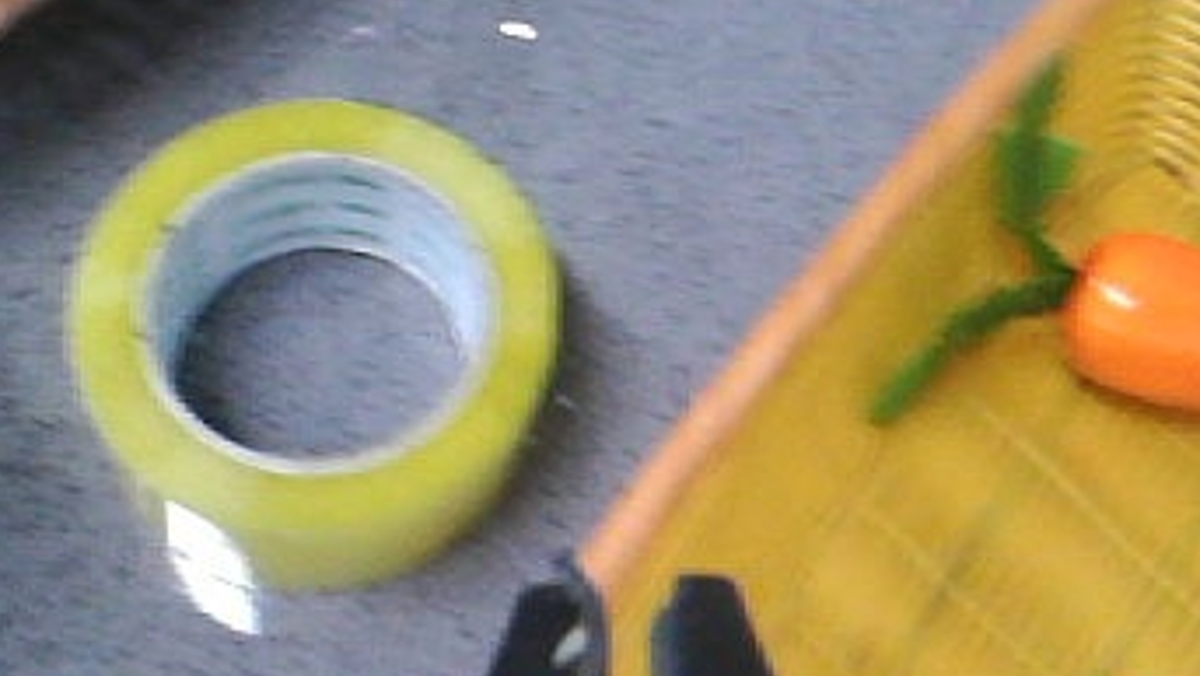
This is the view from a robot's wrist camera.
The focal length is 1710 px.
- If a hand at the photo's centre reaches for the tape, does it go left or right?
- left
- Would it be wrong to say the tape is in the left half of the picture?
- no
